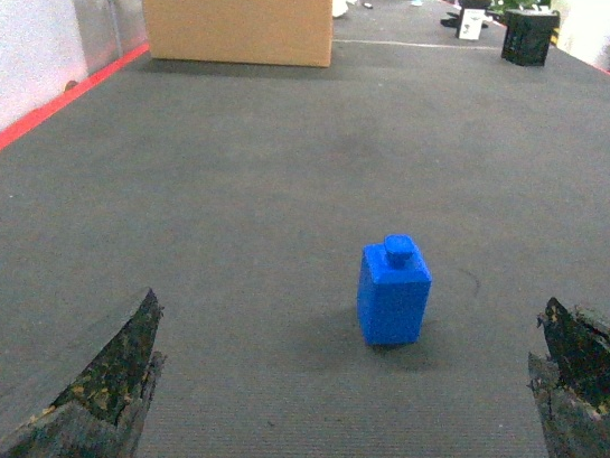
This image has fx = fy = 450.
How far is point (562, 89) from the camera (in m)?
1.076
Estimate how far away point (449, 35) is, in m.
1.639
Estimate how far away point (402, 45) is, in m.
1.450
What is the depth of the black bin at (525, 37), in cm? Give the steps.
Actual size ≈ 11.9 cm
Opposite edges: (506, 36), (550, 40)
Size in pixels = √((550 − 506)² + (40 − 36)²) = 44 px
Depth = focal length × actual size ÷ size in pixels = 450 × 11.9 ÷ 44 = 121.7 cm
